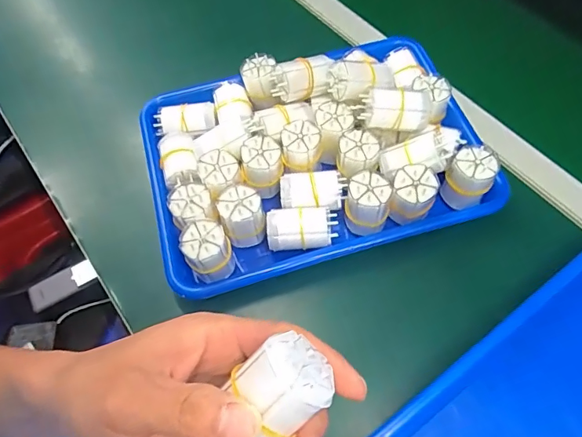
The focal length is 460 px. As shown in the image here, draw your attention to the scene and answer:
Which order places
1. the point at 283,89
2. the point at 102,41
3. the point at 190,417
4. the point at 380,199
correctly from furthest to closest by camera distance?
1. the point at 102,41
2. the point at 283,89
3. the point at 380,199
4. the point at 190,417

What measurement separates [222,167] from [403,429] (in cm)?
26.6

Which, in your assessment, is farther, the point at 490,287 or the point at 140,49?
the point at 140,49

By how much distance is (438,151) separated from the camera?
421 mm

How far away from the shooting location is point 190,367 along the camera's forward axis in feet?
0.724

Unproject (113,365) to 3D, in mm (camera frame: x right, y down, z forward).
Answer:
(-83, 68, 215)

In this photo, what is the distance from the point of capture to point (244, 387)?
0.206 meters

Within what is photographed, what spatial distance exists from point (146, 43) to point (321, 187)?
35.21 inches

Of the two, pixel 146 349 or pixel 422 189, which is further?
pixel 422 189

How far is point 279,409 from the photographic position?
0.197 m

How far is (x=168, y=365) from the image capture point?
0.716 ft

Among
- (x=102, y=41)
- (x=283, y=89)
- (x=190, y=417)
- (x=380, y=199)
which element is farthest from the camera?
(x=102, y=41)

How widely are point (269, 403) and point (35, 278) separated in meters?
0.701

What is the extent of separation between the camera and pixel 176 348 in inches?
8.71

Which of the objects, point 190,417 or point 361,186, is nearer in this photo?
point 190,417

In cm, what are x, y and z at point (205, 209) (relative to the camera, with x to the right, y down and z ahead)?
(-7.5, -0.8, 40.4)

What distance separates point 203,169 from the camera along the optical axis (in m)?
0.423

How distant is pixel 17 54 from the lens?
0.648 metres

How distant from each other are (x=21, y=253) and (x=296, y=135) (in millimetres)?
688

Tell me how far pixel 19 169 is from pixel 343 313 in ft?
2.065

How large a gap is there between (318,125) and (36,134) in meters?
0.499

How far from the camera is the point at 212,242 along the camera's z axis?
38.7 cm

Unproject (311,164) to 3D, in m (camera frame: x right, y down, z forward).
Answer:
(0.021, -0.053, 0.450)
